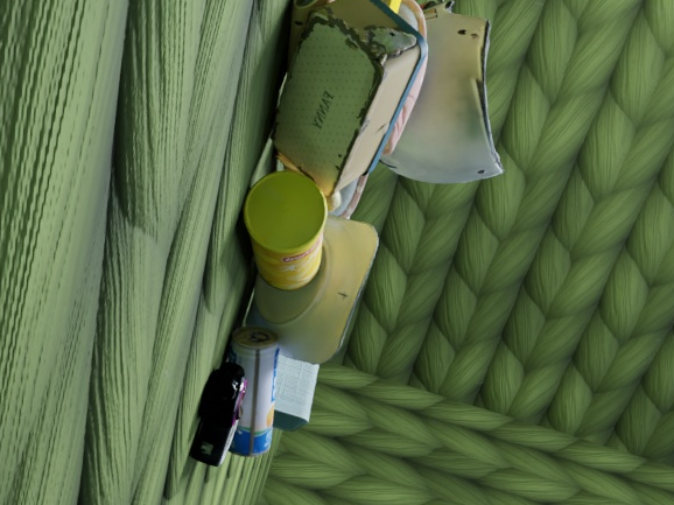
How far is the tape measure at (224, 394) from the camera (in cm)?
105.3
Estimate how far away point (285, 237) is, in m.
0.97
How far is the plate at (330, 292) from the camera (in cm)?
115.1
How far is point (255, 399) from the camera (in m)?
1.12
